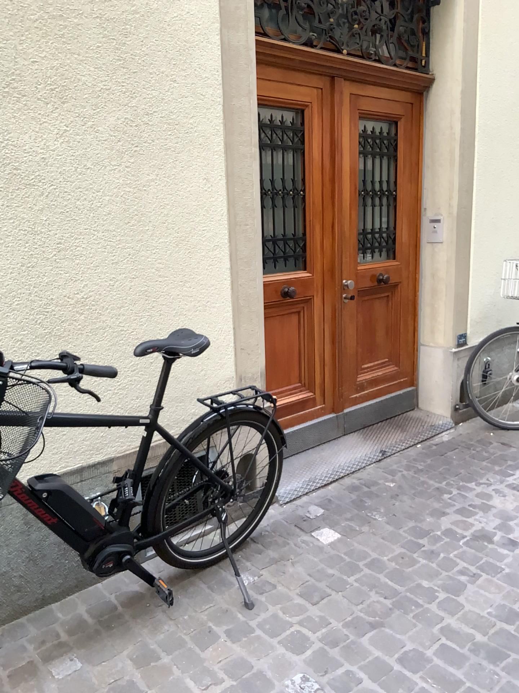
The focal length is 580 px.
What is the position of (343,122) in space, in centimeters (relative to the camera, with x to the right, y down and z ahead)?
(47, -127, 330)

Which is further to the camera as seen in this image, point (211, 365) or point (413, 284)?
point (413, 284)

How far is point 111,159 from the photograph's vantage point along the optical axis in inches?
84.8

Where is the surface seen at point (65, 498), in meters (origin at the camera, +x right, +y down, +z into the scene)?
(-0.63, 0.49, 1.86)

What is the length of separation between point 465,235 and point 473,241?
89 millimetres

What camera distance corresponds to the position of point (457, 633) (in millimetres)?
2025

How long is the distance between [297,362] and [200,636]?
1.73 metres

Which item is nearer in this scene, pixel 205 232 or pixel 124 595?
pixel 124 595

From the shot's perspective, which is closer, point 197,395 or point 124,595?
point 124,595

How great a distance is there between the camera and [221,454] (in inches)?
102

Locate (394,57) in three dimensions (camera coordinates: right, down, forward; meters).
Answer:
(0.80, -1.72, 3.47)

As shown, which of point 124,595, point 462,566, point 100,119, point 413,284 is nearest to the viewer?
point 100,119

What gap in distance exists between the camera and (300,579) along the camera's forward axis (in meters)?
2.33

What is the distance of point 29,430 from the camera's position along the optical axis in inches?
58.3

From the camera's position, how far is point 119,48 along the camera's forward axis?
211 centimetres

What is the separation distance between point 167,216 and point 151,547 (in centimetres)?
130

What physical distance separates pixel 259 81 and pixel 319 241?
35.5 inches

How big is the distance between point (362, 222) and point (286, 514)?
6.02 feet

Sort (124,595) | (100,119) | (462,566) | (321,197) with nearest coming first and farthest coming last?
(100,119) < (124,595) < (462,566) < (321,197)

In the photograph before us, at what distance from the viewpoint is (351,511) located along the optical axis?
284 cm

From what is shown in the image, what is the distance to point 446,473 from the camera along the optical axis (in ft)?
10.6

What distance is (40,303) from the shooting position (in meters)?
2.05

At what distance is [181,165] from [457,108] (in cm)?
210
